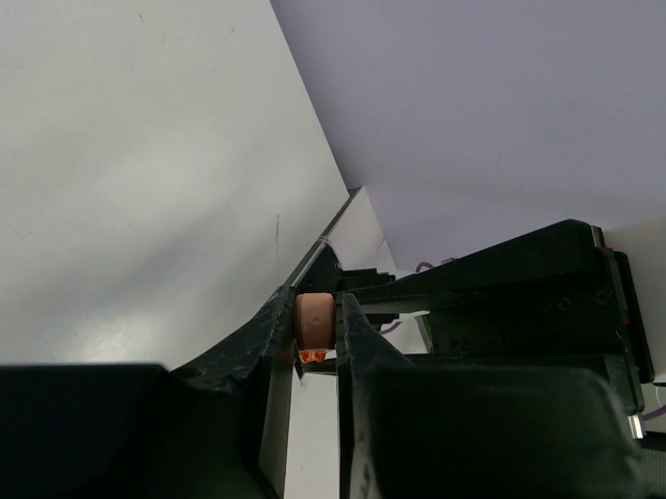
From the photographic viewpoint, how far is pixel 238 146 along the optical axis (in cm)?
55.1

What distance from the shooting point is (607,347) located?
14.8 cm

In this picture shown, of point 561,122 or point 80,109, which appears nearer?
point 80,109

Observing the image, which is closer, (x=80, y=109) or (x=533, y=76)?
(x=80, y=109)

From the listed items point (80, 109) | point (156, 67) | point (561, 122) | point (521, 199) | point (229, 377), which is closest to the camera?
point (229, 377)

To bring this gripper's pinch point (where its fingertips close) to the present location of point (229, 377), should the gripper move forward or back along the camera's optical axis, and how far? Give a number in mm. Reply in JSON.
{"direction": "back", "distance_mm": 80}

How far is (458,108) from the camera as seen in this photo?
0.671 m

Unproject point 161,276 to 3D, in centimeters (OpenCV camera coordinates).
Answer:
(-18.1, 2.4, 43.2)

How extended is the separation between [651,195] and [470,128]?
299mm

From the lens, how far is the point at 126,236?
0.403m

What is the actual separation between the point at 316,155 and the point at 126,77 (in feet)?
1.151

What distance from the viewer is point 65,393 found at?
32mm

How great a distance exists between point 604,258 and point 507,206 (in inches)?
24.81

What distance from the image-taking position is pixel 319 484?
2.075 feet

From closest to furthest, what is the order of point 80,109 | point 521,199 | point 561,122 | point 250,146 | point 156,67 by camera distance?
point 80,109 → point 156,67 → point 250,146 → point 561,122 → point 521,199

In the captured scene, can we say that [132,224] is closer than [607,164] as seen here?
Yes

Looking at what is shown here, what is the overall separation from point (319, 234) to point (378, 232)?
207 mm

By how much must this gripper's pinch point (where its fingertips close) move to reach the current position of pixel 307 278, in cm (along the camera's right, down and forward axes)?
(-3.3, 2.2, 48.5)

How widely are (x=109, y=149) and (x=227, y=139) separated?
165 mm

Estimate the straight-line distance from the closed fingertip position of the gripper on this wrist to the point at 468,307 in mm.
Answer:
94

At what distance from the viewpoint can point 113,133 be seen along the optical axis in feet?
1.319

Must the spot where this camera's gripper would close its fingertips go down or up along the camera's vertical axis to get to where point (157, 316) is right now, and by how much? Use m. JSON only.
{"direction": "down", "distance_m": 0.049}

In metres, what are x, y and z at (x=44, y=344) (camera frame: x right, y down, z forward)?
(-0.237, 0.075, 0.332)

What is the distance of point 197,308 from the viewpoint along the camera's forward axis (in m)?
0.467

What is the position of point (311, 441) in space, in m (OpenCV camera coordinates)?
(-0.033, 0.289, 0.625)

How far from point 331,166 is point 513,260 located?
0.616 meters

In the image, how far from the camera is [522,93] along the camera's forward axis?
62.1 cm
